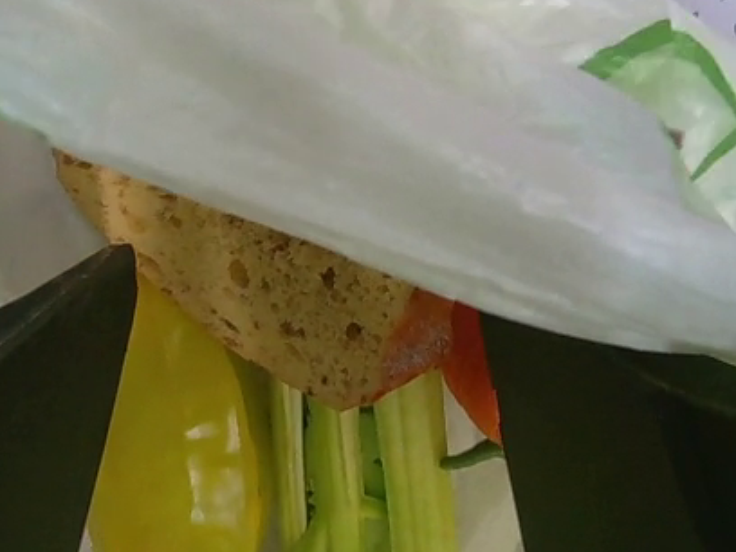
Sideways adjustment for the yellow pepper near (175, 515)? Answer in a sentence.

The left/right displacement of the yellow pepper near (175, 515) relative to the tool tip is 3.2cm left.

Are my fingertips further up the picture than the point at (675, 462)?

Yes.

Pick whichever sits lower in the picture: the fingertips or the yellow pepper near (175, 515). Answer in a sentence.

The yellow pepper near (175, 515) is lower in the picture.

